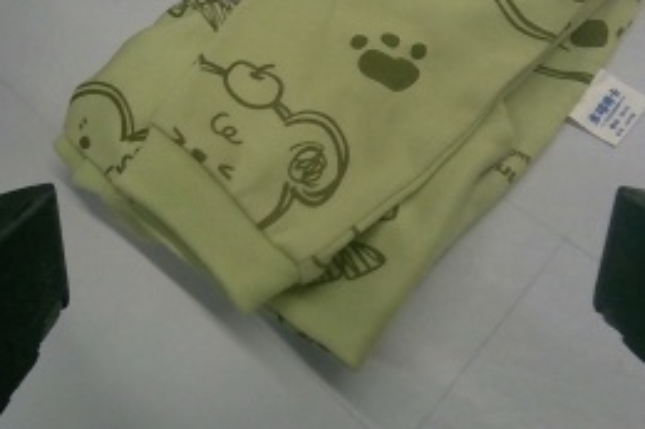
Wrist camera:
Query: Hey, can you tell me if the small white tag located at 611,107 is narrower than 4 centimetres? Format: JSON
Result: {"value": true}
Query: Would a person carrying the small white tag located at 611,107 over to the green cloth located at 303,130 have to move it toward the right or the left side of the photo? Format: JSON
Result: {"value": "left"}
